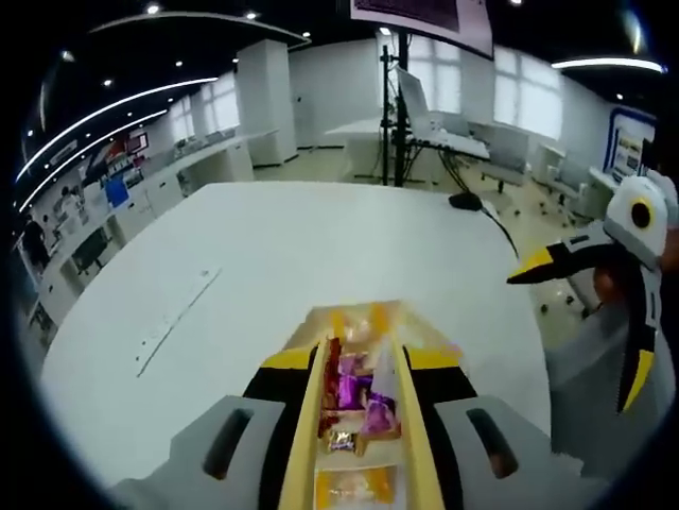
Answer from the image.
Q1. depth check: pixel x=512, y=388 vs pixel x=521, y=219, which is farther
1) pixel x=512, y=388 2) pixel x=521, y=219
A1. 2) pixel x=521, y=219

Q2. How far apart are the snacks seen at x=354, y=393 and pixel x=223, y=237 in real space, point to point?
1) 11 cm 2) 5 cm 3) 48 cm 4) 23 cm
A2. 3) 48 cm

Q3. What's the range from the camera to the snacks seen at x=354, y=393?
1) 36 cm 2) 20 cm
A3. 2) 20 cm

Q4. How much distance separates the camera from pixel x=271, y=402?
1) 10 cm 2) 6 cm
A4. 2) 6 cm

